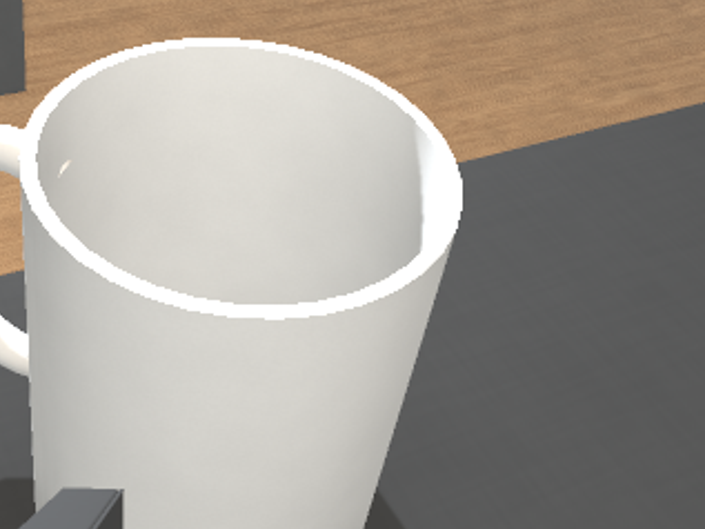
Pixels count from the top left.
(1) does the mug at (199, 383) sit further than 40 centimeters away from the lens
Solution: nope
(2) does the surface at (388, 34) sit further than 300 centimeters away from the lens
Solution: nope
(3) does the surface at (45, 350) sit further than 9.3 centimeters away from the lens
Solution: yep
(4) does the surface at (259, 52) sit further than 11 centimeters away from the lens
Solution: yep
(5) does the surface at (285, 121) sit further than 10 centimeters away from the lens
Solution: yep
